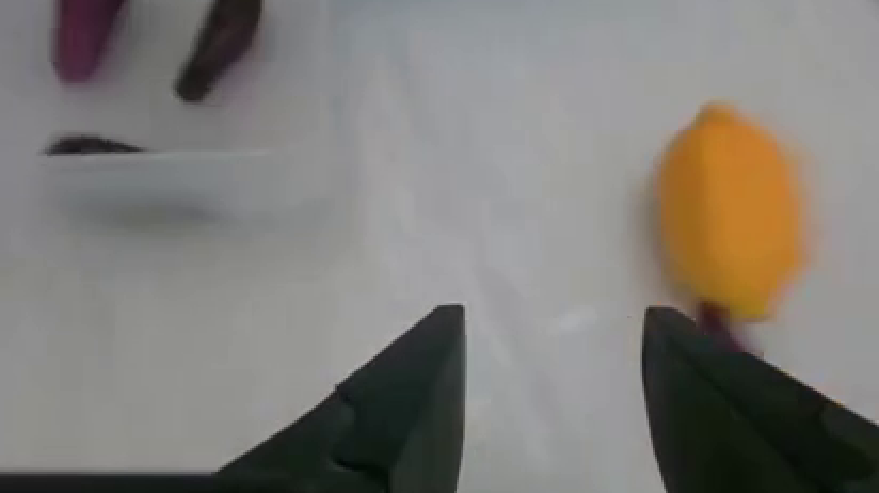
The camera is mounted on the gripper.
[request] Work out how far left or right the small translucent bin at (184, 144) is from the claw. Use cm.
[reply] 13.3 to the left
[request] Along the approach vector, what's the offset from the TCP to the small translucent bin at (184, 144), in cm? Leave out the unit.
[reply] 16.8
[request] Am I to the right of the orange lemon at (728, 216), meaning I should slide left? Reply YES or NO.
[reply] NO
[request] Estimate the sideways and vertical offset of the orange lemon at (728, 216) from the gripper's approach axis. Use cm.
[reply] 7.1 to the right, then 3.0 down
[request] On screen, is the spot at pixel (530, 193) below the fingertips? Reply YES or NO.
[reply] NO
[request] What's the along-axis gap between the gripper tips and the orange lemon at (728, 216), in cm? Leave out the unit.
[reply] 12.8
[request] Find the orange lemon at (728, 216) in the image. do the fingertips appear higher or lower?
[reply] lower
